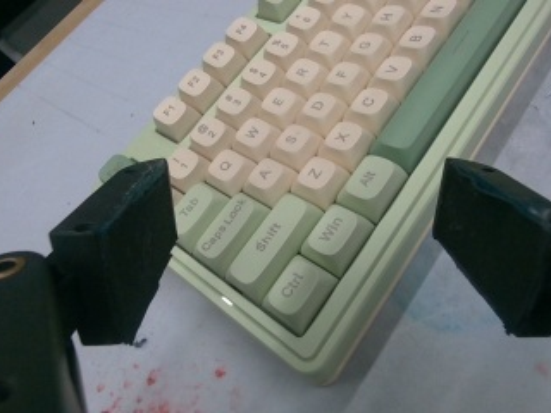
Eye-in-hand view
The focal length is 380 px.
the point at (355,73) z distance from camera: 15.9 centimeters
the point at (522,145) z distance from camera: 14.8 centimeters
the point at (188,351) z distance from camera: 15.9 centimeters
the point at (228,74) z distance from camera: 18.7 centimeters
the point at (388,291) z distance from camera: 13.3 centimeters
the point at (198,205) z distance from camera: 15.3 centimeters
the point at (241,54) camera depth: 19.1 centimeters
